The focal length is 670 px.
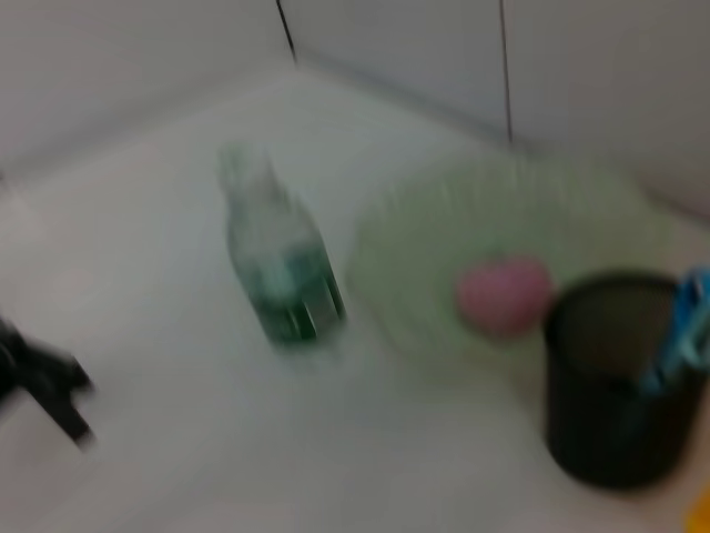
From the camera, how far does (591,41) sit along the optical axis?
50.3 cm

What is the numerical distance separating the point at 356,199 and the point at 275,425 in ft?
0.76

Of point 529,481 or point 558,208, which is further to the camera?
point 558,208

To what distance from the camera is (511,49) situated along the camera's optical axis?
578 millimetres

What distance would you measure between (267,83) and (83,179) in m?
0.23

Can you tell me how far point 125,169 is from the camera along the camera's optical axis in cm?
69.5

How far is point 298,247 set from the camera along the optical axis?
0.41 metres

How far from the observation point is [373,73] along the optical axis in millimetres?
748

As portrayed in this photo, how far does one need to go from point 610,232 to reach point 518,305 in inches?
4.83

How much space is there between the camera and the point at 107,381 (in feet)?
1.59

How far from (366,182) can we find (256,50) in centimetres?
34.4

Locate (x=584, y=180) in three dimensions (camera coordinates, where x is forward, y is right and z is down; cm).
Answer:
(52.8, 17.3, -6.8)

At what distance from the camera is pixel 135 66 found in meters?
0.83

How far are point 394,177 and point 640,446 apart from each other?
0.34 m

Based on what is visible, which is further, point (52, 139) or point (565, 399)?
point (52, 139)

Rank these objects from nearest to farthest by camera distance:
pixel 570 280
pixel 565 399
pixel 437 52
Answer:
1. pixel 565 399
2. pixel 570 280
3. pixel 437 52

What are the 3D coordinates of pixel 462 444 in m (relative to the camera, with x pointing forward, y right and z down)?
(0.398, 0.059, 0.104)

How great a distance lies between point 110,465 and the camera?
0.43 metres

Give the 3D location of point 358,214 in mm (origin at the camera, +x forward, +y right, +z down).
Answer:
(574, -3, -46)

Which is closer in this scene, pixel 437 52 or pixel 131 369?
pixel 131 369

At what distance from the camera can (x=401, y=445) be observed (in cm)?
40.4

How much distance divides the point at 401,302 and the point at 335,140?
24.1 centimetres

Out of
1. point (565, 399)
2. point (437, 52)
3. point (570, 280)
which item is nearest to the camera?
point (565, 399)
